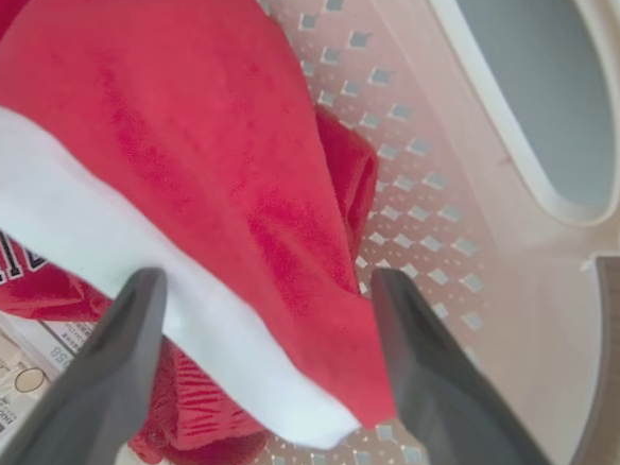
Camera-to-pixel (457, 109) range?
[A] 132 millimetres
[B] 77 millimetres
A
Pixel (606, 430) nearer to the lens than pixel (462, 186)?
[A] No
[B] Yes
B
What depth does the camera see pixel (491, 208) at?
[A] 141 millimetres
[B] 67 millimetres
A
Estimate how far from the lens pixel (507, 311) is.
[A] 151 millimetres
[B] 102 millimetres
A
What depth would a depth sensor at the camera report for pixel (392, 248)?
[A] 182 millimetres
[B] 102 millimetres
A
